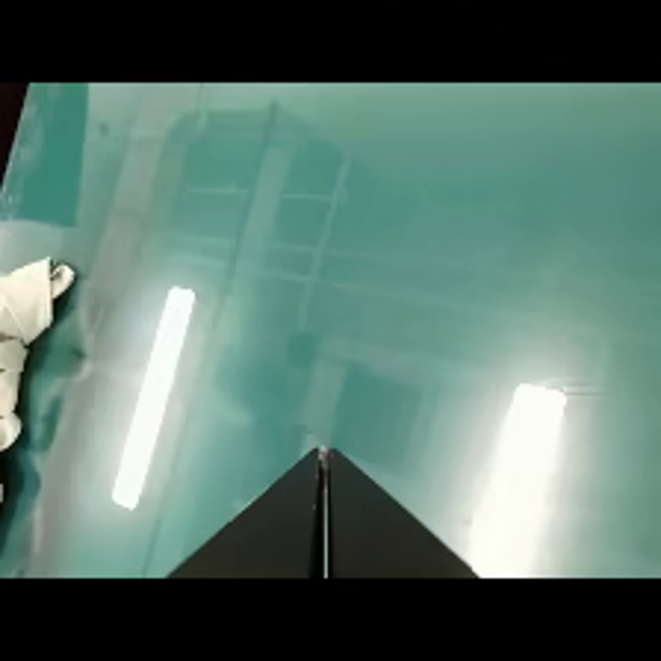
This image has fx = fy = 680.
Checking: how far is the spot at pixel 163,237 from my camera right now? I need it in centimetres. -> ~66.3 centimetres
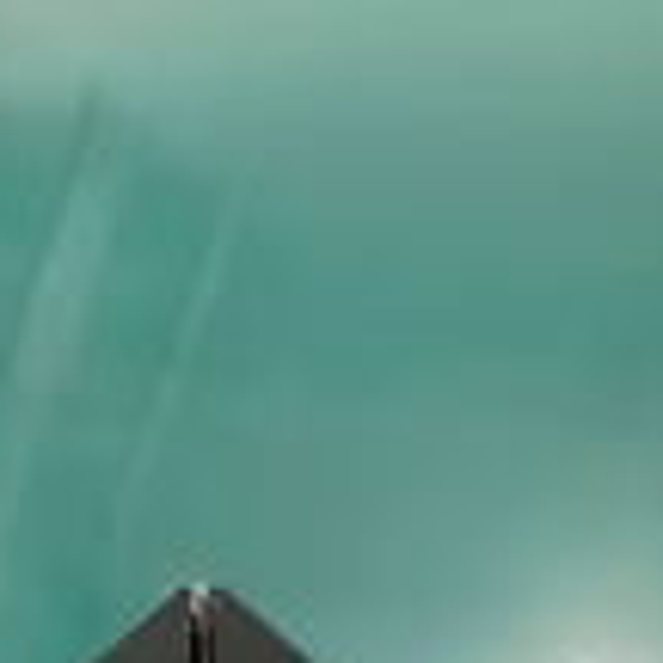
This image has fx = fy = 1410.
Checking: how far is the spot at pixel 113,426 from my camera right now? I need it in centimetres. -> ~61.5 centimetres
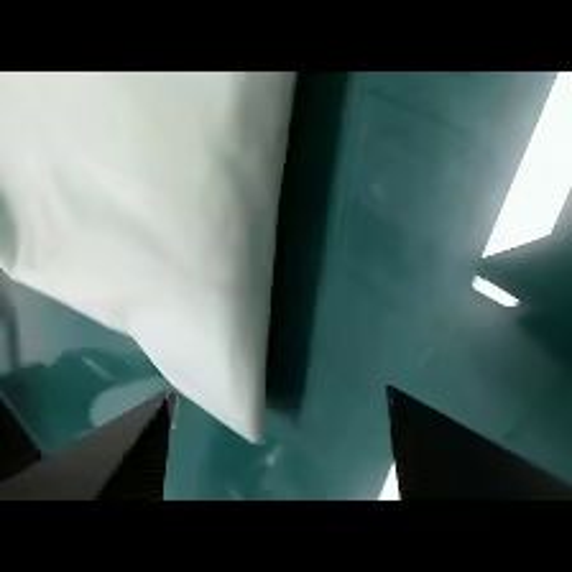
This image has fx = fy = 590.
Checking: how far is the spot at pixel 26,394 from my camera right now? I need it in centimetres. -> ~54.2 centimetres
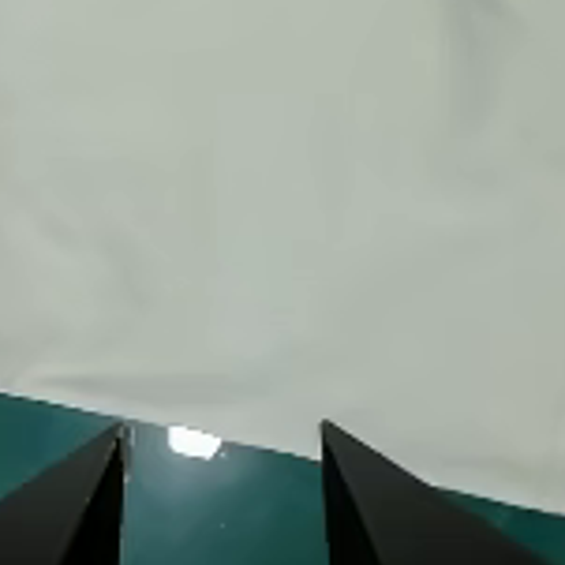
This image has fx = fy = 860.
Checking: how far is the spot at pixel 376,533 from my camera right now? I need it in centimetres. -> ~12.8 centimetres
